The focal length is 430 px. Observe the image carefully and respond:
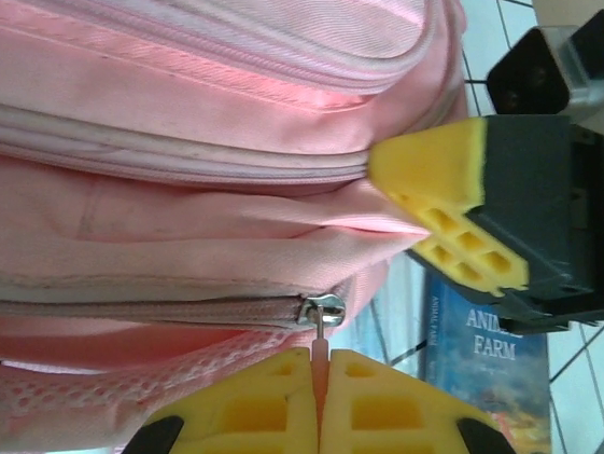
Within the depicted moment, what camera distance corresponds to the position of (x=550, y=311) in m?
0.156

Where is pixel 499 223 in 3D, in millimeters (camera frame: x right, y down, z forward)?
(59, -1, 127)

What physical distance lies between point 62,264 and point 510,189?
12.4cm

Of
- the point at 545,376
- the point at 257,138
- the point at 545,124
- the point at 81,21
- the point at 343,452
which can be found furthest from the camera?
the point at 545,376

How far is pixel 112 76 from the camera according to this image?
9.6 centimetres

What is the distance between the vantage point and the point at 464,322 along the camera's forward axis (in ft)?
1.060

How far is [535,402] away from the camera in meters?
0.354

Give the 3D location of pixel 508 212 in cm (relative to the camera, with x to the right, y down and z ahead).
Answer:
(6.3, -0.4, 12.9)

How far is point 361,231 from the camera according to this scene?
0.411 ft

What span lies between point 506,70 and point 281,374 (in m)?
0.186

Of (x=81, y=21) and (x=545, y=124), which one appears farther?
(x=545, y=124)

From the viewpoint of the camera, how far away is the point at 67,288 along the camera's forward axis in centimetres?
9.1

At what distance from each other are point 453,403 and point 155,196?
8.3 cm

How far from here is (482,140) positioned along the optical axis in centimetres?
13.4

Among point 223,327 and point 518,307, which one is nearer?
point 223,327

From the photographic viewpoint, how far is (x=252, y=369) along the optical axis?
8.2 cm

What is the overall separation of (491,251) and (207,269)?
0.092m

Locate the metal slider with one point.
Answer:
(322, 310)
